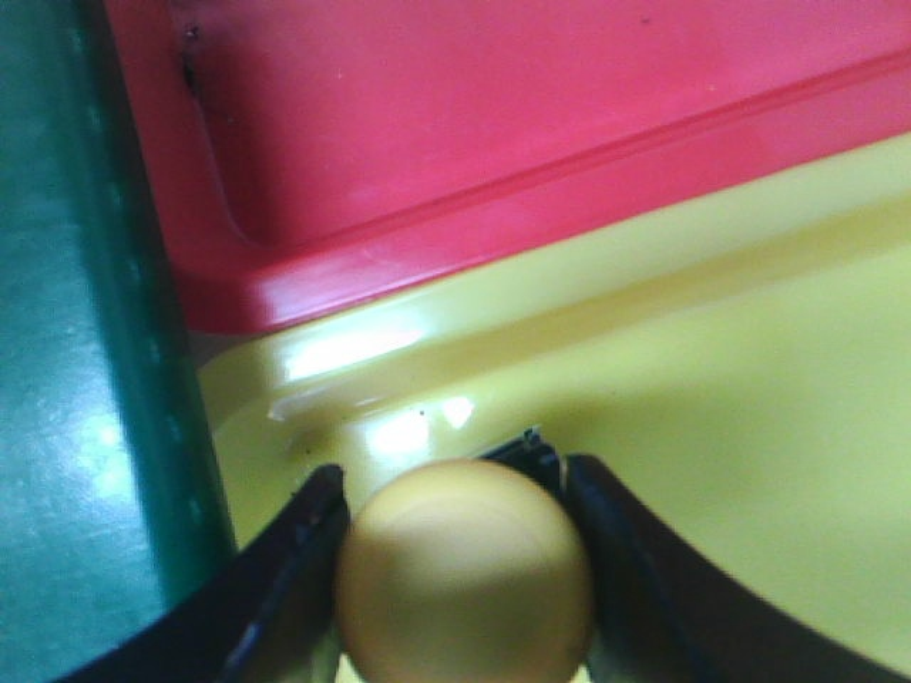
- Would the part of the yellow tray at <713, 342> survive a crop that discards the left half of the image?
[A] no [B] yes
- B
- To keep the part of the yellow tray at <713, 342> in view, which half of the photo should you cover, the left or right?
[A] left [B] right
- A
